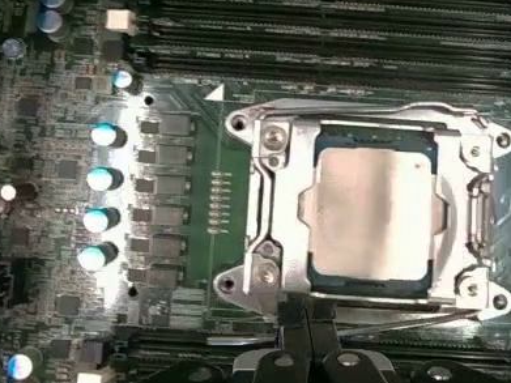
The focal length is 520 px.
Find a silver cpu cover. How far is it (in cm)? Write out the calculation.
Pixel: (345, 212)
Edges: (249, 206), (493, 212)
Size in the image = sqrt((493 - 249)^2 + (212 - 206)^2) = 244 px
Actual size ≈ 8.3 cm
Distance from the camera = focal length * actual size / size in the image = 520 * 8.3 / 244 = 17.7 cm
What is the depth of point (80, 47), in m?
0.184
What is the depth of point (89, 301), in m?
0.176
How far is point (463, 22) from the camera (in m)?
0.185
